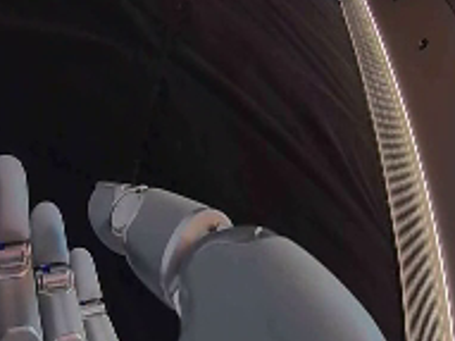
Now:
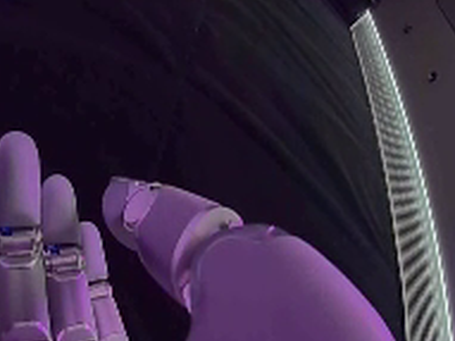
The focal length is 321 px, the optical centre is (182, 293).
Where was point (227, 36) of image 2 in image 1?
[211, 13]
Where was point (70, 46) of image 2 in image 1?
[49, 33]
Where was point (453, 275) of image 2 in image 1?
[449, 243]
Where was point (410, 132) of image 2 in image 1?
[403, 101]
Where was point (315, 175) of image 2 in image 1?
[305, 148]
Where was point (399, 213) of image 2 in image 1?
[393, 184]
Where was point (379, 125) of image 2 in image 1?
[371, 95]
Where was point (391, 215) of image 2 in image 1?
[385, 186]
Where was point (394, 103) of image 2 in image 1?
[384, 72]
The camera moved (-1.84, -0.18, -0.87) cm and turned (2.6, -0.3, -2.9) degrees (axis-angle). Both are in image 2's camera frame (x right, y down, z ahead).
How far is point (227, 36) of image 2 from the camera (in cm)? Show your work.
Same point in image 1: (211, 13)
Lens distortion: too large to triangulate
Estimated depth ≈ 100.5 cm
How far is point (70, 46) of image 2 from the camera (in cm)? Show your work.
Same point in image 1: (49, 33)
Lens distortion: too large to triangulate
Estimated depth ≈ 65.8 cm
